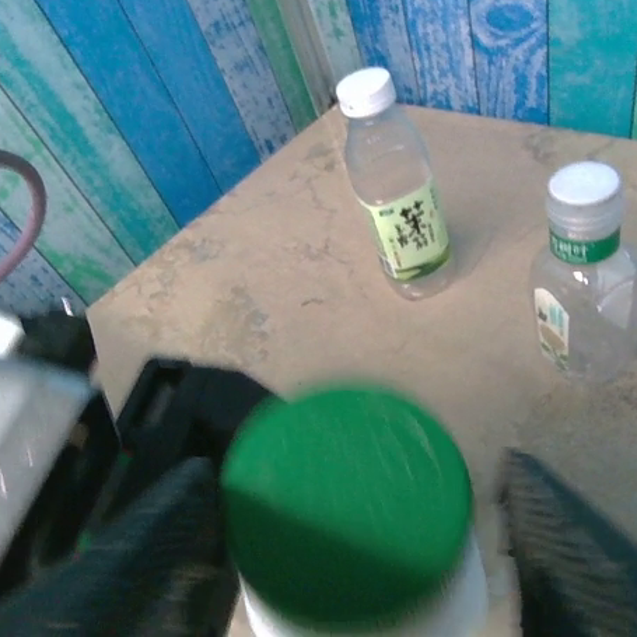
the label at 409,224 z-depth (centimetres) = 43.5
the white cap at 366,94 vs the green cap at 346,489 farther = white cap
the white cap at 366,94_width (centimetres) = 3.8
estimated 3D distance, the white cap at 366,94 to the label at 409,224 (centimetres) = 10.9
